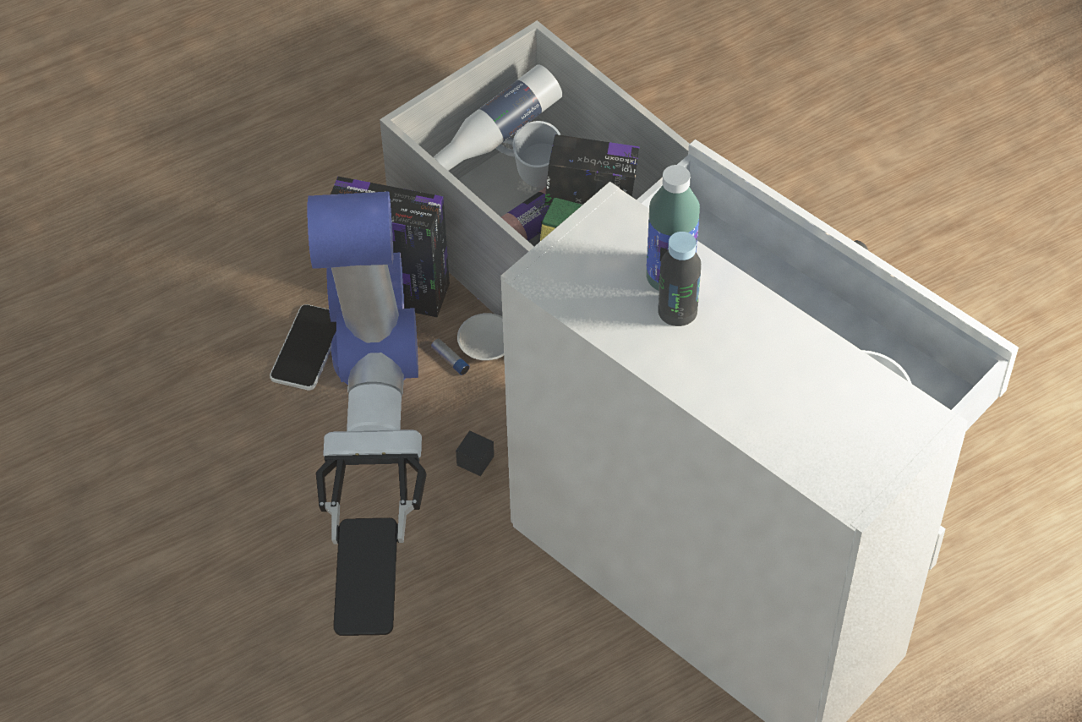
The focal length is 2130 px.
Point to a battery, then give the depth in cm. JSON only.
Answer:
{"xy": [450, 357], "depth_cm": 305.4}

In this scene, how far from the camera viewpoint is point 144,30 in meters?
3.474

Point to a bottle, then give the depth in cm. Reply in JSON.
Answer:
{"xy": [502, 117], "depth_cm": 309.8}

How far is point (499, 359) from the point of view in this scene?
307.2 centimetres

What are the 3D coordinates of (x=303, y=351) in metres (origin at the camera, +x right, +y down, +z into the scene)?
(-0.344, -0.014, 3.074)

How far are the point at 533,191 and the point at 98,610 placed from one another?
3.050ft

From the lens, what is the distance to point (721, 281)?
2.464 metres

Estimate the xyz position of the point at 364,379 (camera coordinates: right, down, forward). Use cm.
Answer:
(-22.4, 2.3, 270.8)

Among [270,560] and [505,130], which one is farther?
[505,130]

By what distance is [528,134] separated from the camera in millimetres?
3175

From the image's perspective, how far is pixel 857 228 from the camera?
10.532 feet

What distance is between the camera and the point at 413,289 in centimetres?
307.7

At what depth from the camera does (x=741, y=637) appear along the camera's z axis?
8.593ft

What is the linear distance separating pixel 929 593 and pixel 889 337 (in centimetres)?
46.0

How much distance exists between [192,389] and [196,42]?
2.278ft

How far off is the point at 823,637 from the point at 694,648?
12.03 inches

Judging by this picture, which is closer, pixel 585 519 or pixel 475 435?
pixel 585 519

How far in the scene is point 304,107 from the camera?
132.60 inches

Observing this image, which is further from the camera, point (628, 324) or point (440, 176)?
point (440, 176)
